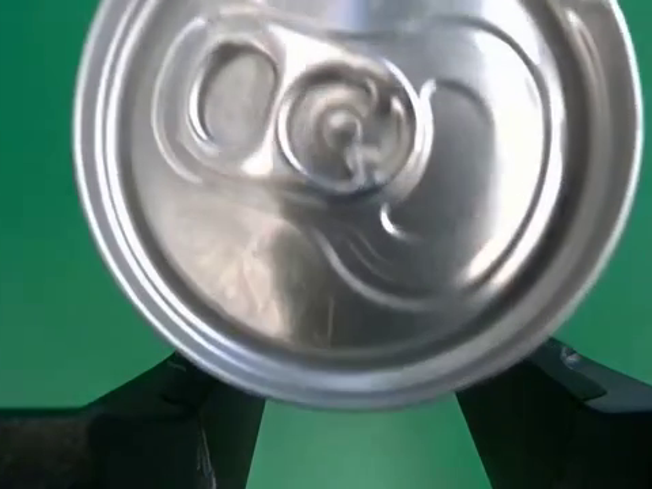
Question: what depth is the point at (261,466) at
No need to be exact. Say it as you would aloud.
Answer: Eighteen centimetres

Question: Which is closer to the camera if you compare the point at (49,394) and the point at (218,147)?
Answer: The point at (218,147)

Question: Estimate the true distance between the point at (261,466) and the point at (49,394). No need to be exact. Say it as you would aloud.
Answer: Ten centimetres

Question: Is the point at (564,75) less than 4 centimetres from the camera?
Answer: No

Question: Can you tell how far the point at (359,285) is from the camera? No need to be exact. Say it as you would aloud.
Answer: Seven centimetres

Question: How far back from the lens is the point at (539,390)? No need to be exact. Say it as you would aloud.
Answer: Seven centimetres

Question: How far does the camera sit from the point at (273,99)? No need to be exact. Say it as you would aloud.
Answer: Seven centimetres

